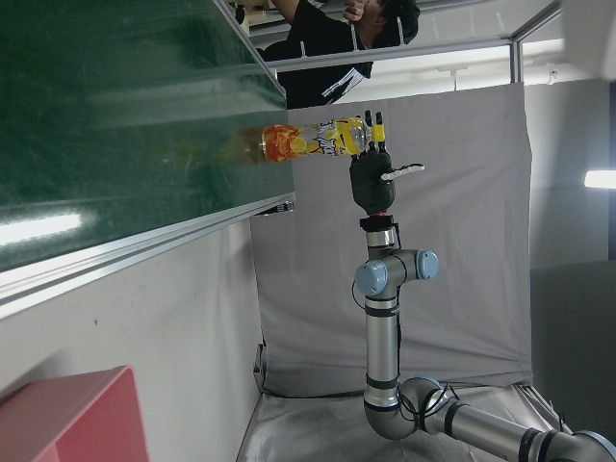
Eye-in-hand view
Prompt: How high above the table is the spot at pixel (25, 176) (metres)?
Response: 0.000 m.

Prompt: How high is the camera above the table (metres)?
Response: 0.133 m.

